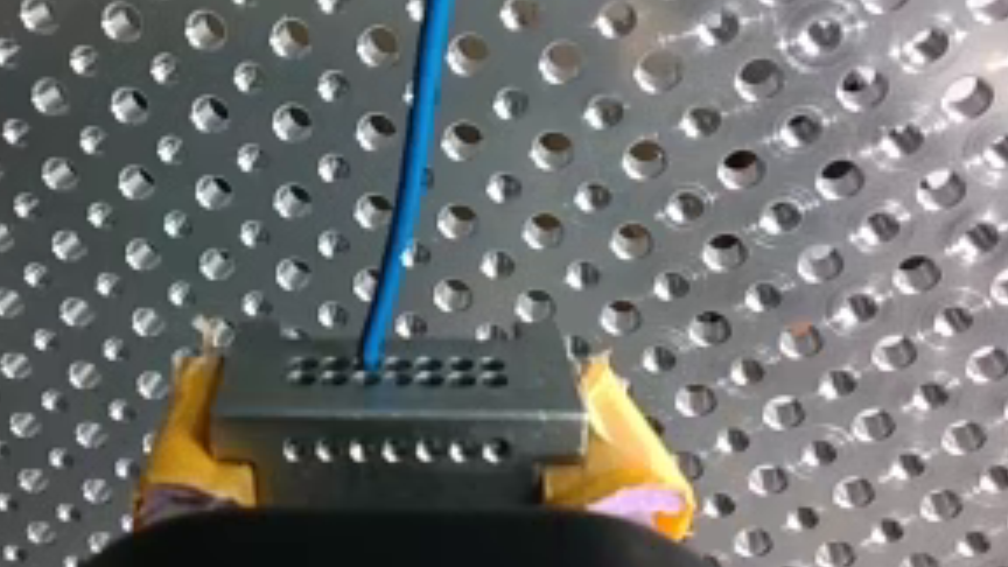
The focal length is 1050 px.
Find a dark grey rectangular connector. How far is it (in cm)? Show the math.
Position in the image: (432, 432)
Edges: (215, 414), (582, 424)
Size in pixels = sqrt((582 - 215)**2 + (424 - 414)**2) = 367 px
Actual size ~ 4.0 cm
Depth = focal length * actual size / size in pixels = 1050 * 4.0 / 367 = 11.4 cm
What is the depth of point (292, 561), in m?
0.077
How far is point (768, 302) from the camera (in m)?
0.242
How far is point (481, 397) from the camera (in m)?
0.118
